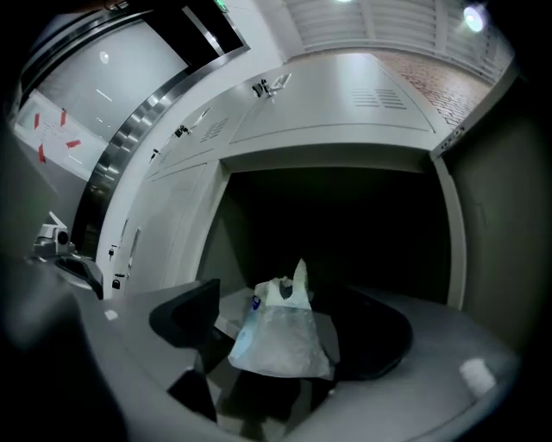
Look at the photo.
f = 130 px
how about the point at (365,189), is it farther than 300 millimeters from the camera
nope
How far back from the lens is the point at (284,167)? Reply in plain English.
Roughly 154 millimeters.
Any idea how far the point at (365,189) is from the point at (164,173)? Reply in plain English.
Straight line: 451 millimeters.
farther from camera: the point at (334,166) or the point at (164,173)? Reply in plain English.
The point at (164,173) is further away.
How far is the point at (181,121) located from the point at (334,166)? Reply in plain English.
Just about 898 millimeters.
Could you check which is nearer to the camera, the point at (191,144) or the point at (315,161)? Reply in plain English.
The point at (315,161) is nearer the lens.
